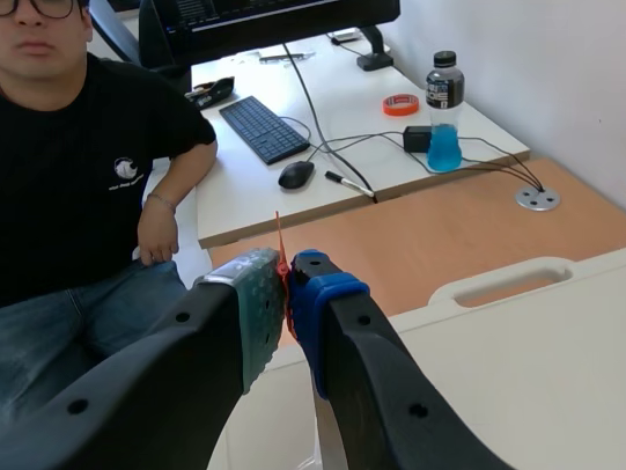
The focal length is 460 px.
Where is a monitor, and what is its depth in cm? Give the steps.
Pixel: (212, 21)
Opposite edges: (161, 23), (377, 23)
Size in the image = 377 - 161 = 216 px
Real size ≈ 54.5 cm
Distance = focal length × real size / size in the image = 460 × 54.5 / 216 = 116.1 cm
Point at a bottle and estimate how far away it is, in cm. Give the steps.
Pixel: (446, 80)
Opposite edges: (446, 51), (446, 171)
Size in the image = 171 - 51 = 120 px
Real size ≈ 22.8 cm
Distance = focal length × real size / size in the image = 460 × 22.8 / 120 = 87.4 cm
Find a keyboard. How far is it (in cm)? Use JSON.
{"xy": [266, 132], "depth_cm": 114.3}
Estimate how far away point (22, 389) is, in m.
0.865
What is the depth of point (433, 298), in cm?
39.8
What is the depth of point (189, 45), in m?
1.135
